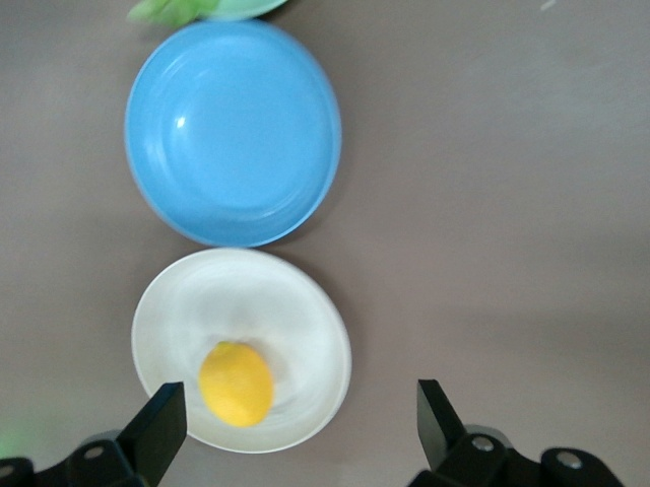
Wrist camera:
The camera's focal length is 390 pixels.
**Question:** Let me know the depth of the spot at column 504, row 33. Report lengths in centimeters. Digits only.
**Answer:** 32.4

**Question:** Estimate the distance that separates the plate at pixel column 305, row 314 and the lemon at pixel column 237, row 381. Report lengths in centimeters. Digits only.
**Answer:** 9.0

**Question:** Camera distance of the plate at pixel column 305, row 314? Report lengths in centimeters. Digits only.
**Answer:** 39.2

